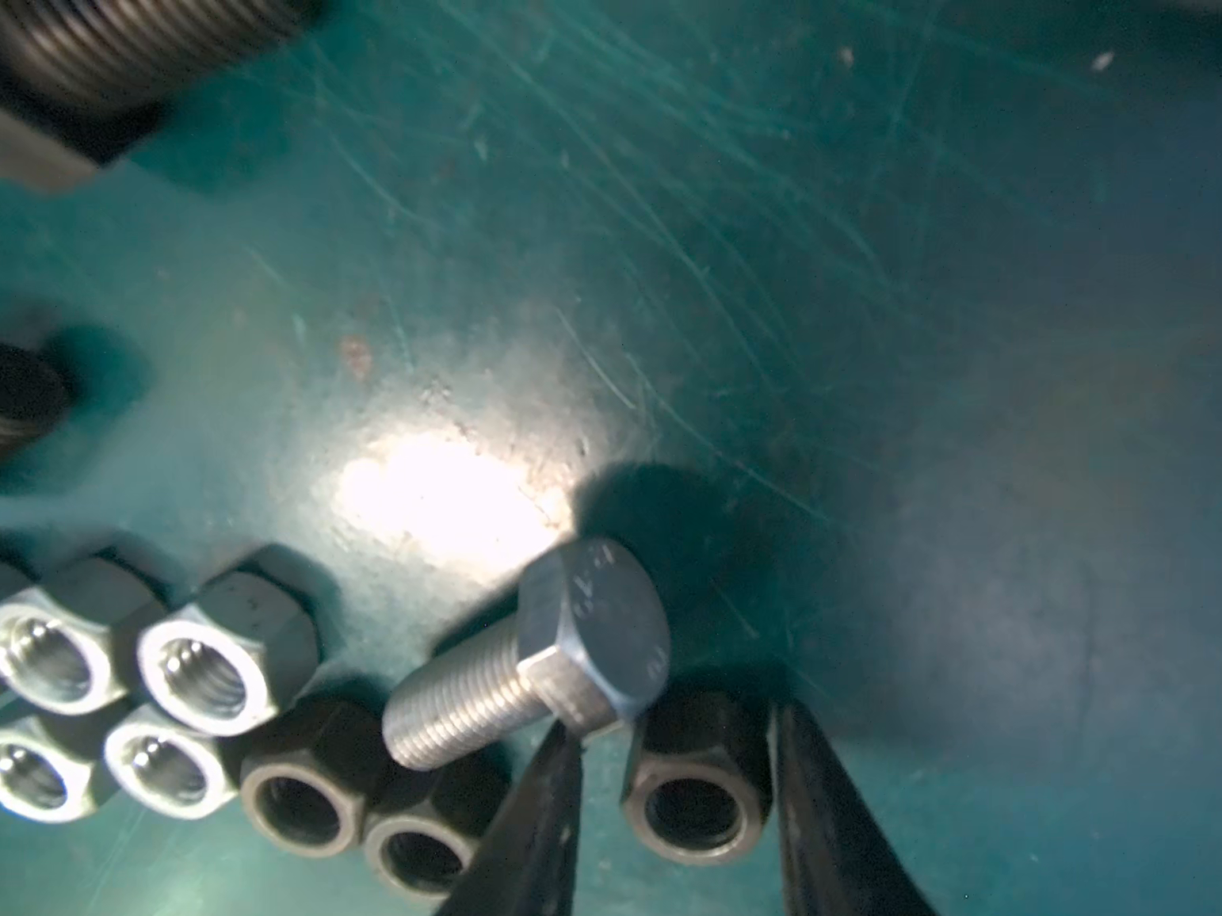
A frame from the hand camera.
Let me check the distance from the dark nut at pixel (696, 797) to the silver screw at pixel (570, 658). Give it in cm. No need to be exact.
4 cm.
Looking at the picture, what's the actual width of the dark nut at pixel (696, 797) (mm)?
24 mm.
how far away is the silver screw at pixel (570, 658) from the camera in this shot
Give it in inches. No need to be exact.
3 in.
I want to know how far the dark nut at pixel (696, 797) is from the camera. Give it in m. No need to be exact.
0.09 m.
